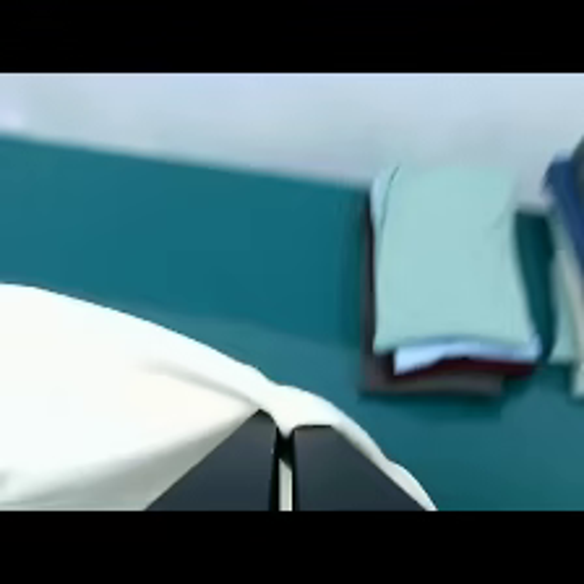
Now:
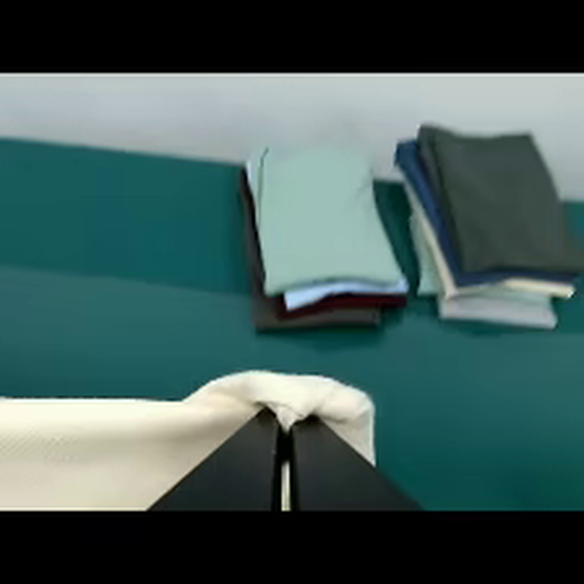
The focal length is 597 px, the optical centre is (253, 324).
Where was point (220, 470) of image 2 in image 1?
on the gripper
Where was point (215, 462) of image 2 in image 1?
on the gripper
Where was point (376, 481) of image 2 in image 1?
on the gripper
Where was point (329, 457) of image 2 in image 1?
on the gripper
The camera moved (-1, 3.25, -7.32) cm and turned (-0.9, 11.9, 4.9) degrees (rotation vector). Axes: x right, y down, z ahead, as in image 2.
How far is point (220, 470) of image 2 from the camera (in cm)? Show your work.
Match in image 1: it moves with the camera, so can't triangulate
Depth by eye ≈ 14.3 cm
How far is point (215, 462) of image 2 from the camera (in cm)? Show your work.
Match in image 1: it moves with the camera, so can't triangulate
Depth by eye ≈ 14.6 cm
